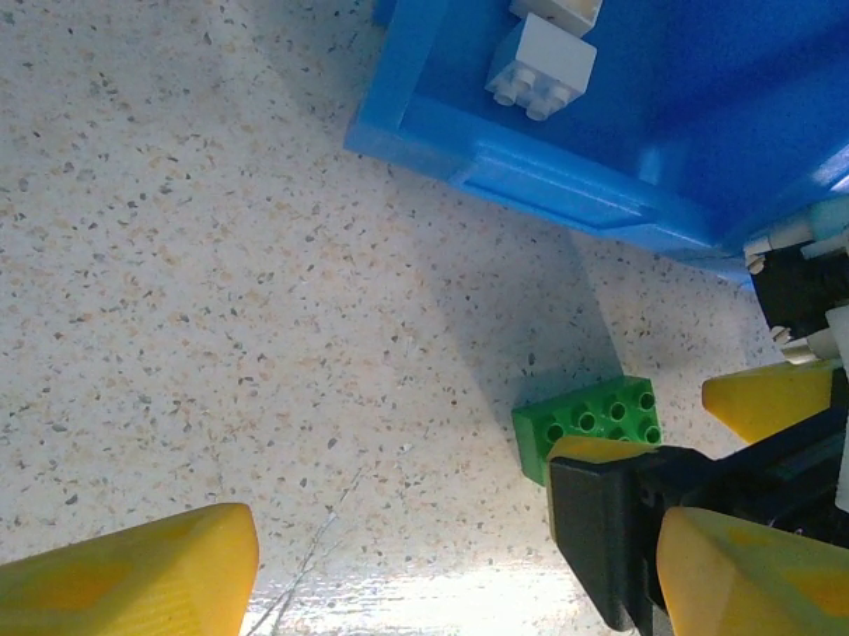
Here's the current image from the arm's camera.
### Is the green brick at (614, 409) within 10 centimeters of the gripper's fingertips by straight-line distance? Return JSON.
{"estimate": false}

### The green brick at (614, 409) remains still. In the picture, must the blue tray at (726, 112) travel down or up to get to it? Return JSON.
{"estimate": "down"}

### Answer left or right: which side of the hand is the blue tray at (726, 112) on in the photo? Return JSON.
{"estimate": "right"}

